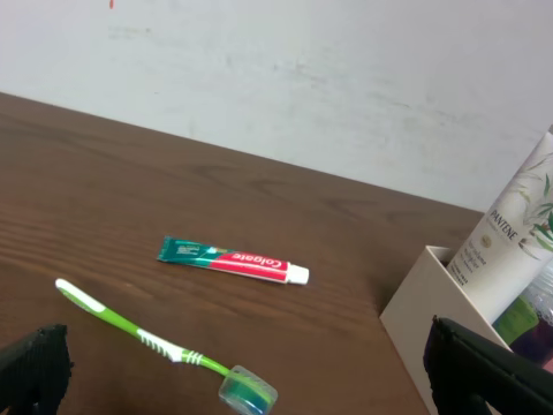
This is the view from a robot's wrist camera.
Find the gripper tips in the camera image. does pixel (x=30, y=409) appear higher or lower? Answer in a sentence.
Pixel (x=30, y=409) is lower in the camera image.

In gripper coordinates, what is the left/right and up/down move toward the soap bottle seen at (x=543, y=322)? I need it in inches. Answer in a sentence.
To center the soap bottle seen at (x=543, y=322) on the tool axis, the gripper moves 8.4 in right and 4.5 in down.

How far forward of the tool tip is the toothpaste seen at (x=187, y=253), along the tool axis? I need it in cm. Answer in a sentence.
The axial distance from the jaws to the toothpaste seen at (x=187, y=253) is 23.5 cm.

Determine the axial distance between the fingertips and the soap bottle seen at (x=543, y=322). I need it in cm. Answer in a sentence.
The approach depth from the fingertips to the soap bottle seen at (x=543, y=322) is about 12.9 cm.

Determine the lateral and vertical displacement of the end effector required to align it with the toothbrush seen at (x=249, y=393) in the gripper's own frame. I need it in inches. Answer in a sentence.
The sideways and vertical offset from the gripper's axis to the toothbrush seen at (x=249, y=393) is 0.3 in right and 5.9 in down.

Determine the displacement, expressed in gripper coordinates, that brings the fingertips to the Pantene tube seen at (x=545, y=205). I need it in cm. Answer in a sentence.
In the end effector's own frame, reaching the Pantene tube seen at (x=545, y=205) takes a move of 19.7 cm right, 3.1 cm down and 14.5 cm forward.

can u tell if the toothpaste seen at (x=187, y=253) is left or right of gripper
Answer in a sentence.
The side of the gripper that the toothpaste seen at (x=187, y=253) is on is the left.

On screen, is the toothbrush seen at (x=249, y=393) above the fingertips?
No.

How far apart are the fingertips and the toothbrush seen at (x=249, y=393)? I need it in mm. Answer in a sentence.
The straight-line distance between the gripper tips and the toothbrush seen at (x=249, y=393) is 181 mm.

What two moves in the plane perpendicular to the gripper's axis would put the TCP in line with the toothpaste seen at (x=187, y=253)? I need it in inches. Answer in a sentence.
The sideways and vertical offset from the gripper's axis to the toothpaste seen at (x=187, y=253) is 2.0 in left and 4.9 in down.

